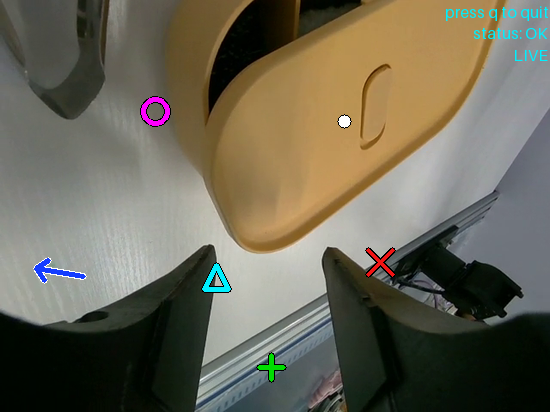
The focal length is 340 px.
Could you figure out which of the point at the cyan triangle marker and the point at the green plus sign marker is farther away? The point at the green plus sign marker.
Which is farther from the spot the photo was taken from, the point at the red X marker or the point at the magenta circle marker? The point at the red X marker.
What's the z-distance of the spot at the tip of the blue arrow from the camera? 6.3 in.
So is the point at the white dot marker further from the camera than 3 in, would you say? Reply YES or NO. YES.
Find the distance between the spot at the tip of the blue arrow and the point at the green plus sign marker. 15.0 in.
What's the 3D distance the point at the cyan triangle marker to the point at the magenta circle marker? 5.7 in.
